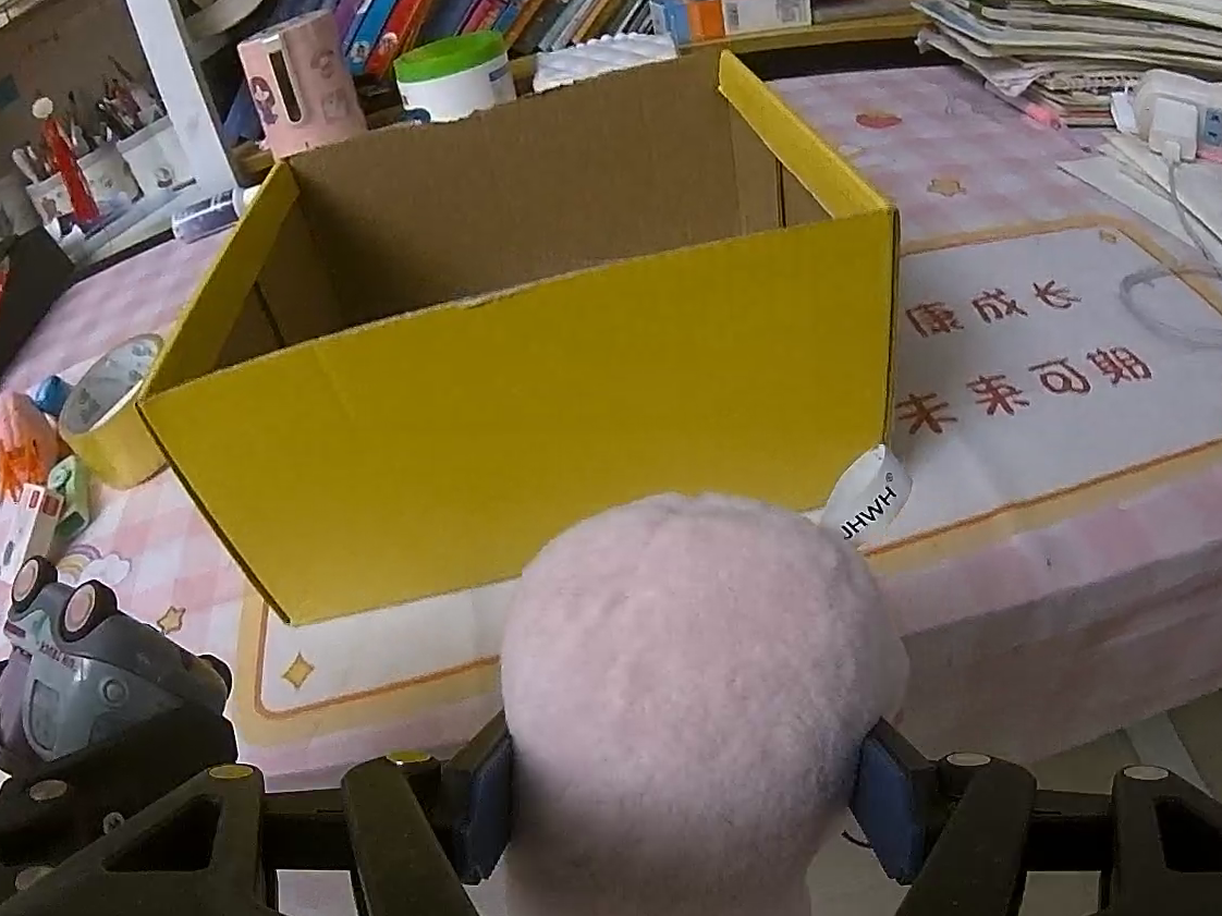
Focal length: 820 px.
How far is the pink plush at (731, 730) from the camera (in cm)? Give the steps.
True span ≈ 5.2 cm
Edges: (511, 730), (866, 730)
Span in pixels = 866 - 511 = 355 px
Depth = focal length · true span / span in pixels = 820 · 5.2 / 355 = 12.0 cm
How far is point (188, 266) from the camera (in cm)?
58.1
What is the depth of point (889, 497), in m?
0.303
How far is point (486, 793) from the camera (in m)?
0.101
